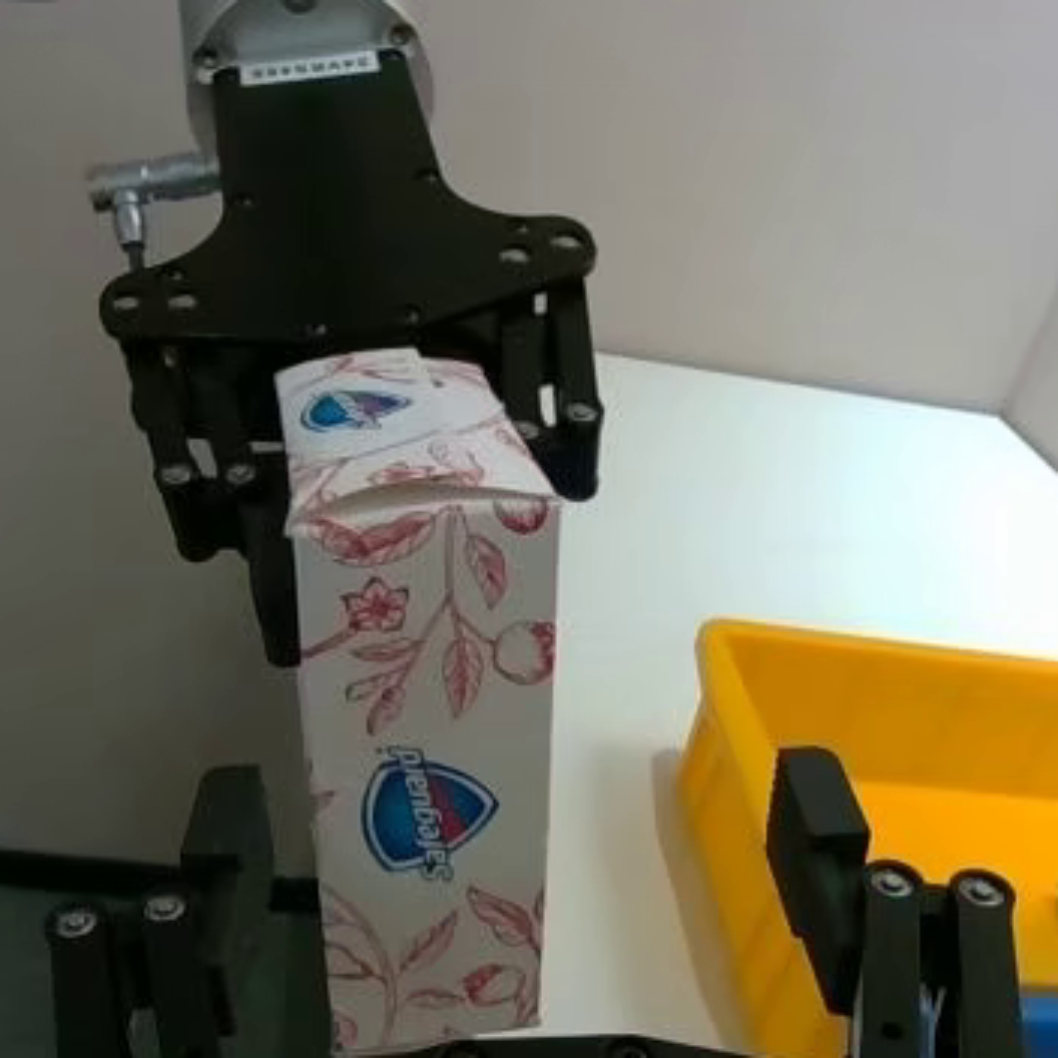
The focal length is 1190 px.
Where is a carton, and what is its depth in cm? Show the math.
Location: (422, 527)
Edges: (300, 707), (552, 688)
Span in pixels = sqrt((552 - 300)**2 + (707 - 688)**2) = 253 px
Actual span ~ 3.5 cm
Distance = focal length * actual span / span in pixels = 1190 * 3.5 / 253 = 16.5 cm
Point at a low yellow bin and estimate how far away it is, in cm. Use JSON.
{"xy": [1002, 764], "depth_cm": 48.9}
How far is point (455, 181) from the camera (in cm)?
84.7
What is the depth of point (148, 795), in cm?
116.9
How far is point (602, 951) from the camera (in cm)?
41.8
